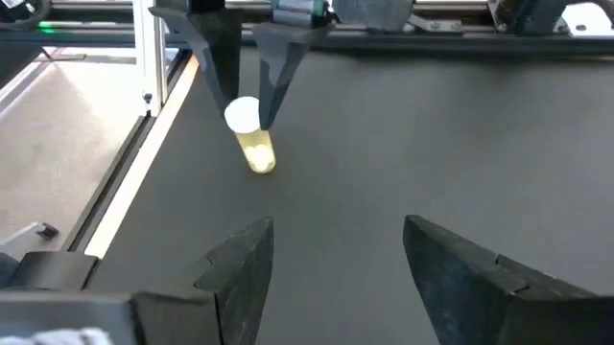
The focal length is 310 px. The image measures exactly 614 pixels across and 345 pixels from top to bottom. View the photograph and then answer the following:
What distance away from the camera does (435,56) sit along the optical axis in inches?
12.72

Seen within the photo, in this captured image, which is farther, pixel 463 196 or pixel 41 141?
pixel 41 141

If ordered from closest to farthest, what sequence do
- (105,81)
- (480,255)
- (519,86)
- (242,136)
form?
(480,255), (242,136), (519,86), (105,81)

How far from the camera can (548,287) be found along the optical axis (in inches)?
2.28

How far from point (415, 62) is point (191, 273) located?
1.050 feet

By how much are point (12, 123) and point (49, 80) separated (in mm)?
66

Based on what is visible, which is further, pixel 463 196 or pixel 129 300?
pixel 463 196

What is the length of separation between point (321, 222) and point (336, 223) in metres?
0.01

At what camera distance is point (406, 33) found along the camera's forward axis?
316mm

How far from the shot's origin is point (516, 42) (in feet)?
1.00

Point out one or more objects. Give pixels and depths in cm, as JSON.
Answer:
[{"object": "amber bottle", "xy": [257, 150], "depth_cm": 24.0}]

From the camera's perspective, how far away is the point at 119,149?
0.28m

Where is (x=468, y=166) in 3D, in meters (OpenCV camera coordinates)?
(0.128, -0.006, 0.246)

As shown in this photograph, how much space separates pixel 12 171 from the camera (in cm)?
27.8

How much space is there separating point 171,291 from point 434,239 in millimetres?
66

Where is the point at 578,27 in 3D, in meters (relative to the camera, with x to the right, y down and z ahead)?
(0.261, -0.142, 0.297)

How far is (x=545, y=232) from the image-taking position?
21.2 cm

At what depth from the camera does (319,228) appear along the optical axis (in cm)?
22.5
